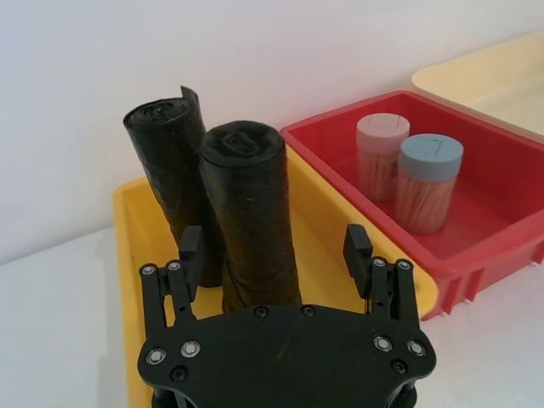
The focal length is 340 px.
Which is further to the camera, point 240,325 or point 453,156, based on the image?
point 453,156

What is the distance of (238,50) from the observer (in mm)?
370

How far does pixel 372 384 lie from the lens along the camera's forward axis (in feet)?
0.311

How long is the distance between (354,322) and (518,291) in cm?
26.0

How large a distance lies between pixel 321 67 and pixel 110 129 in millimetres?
267

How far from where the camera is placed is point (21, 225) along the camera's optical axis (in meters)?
0.333

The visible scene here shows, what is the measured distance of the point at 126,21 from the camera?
308mm

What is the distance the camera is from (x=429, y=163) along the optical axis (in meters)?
0.277

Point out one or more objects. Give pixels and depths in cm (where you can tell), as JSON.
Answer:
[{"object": "bag", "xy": [248, 217]}, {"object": "roll", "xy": [166, 162], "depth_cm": 22.0}, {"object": "pink-lidded jar", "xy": [382, 153]}]

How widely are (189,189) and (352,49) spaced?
32.8cm

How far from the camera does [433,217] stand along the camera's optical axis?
31.2cm

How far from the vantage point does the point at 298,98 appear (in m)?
0.435

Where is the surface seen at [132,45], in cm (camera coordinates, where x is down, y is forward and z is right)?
(-15.3, 31.8, -13.3)

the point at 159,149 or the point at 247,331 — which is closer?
the point at 247,331

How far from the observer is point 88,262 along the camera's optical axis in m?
0.342

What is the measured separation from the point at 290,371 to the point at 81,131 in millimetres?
322

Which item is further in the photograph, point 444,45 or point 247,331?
point 444,45

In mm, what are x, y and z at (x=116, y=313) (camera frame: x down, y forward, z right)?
(95, 292, -136)
